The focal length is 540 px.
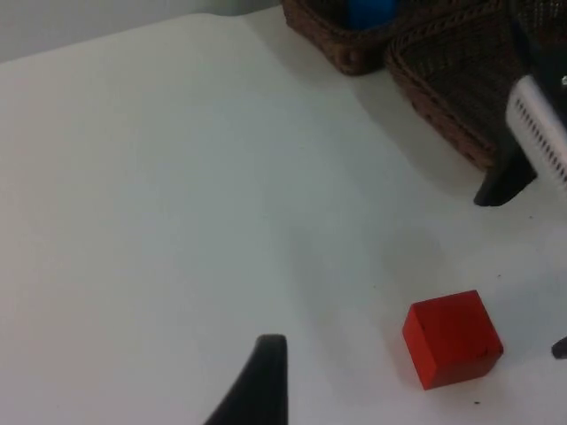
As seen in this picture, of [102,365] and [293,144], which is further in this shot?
[293,144]

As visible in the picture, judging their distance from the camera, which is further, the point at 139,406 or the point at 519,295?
the point at 519,295

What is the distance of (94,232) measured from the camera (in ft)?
1.633

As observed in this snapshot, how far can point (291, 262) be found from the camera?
1.552ft

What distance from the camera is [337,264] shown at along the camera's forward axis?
47.0 centimetres

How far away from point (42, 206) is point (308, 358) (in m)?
0.291

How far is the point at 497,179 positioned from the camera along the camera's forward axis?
0.343 metres

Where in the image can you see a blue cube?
(371,11)

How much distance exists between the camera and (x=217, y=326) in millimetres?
441

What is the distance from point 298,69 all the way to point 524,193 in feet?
0.910

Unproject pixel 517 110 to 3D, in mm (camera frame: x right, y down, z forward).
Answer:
(134, -65, 317)

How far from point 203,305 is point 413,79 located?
11.08 inches

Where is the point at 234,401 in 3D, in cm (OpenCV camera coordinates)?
(-0.8, 2.7, 8.3)

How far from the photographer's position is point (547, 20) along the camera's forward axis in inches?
23.98

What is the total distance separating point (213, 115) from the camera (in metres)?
0.581

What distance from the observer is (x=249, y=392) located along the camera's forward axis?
0.086 m

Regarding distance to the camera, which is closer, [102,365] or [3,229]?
[102,365]

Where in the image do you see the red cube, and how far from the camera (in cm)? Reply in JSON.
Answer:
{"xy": [452, 338], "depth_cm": 37.5}

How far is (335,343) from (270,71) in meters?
0.333
